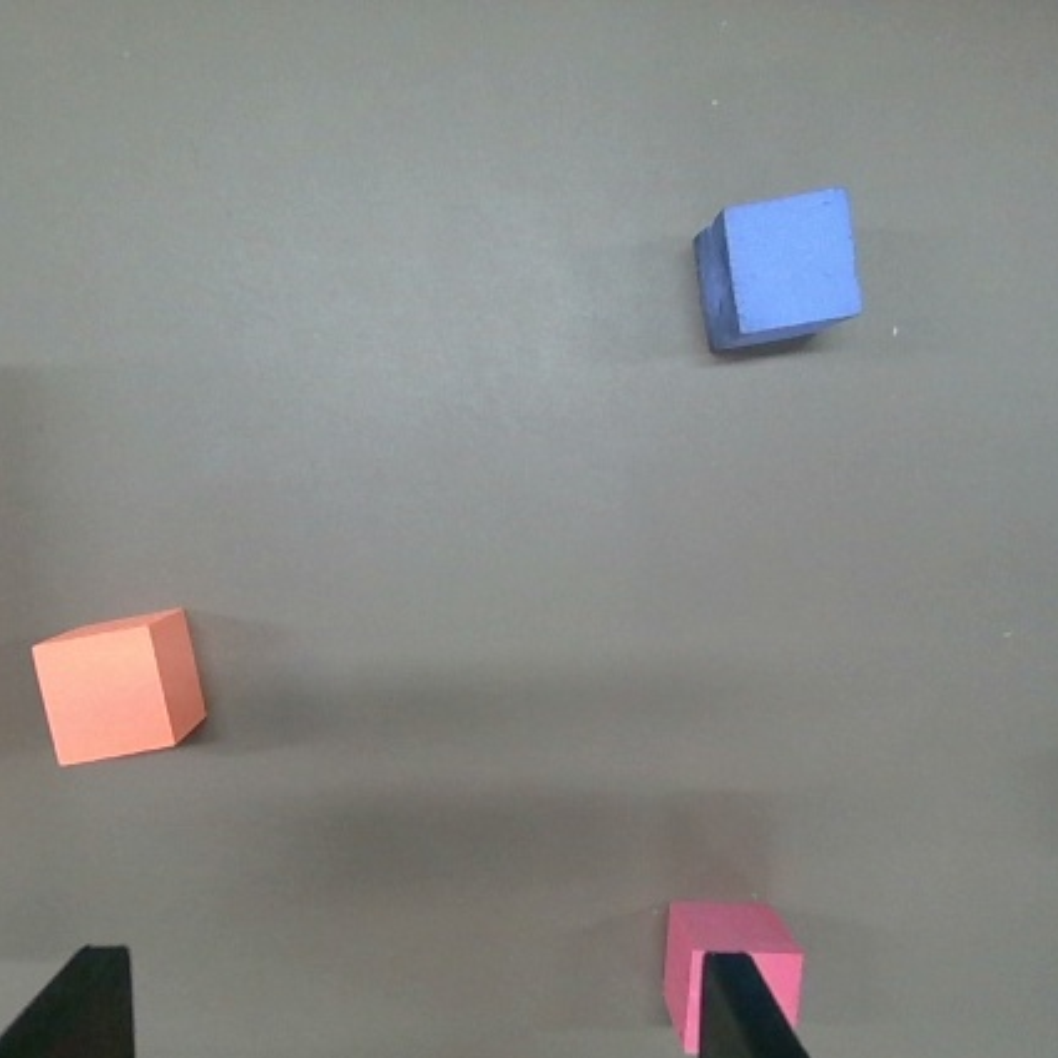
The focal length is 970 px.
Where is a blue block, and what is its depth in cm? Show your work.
Location: (775, 260)
Edges: (701, 282), (853, 257)
Apparent size = √((853 - 701)² + (282 - 257)²) = 154 px
True size ≈ 7.3 cm
Distance from the camera = focal length · true size / apparent size = 970 · 7.3 / 154 = 46.0 cm
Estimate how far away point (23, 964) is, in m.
0.555
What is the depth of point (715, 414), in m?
0.514
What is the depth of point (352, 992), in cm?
56.0
